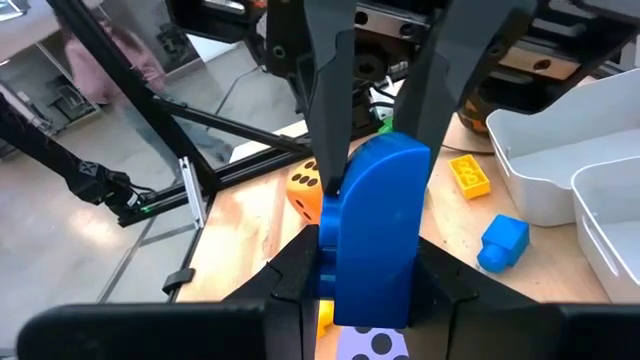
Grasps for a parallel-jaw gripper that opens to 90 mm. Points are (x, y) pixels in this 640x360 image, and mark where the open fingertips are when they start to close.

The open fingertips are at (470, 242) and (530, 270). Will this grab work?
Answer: Yes

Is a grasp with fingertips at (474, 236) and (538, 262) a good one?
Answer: Yes

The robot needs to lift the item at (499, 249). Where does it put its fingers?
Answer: [[477, 241], [529, 262]]

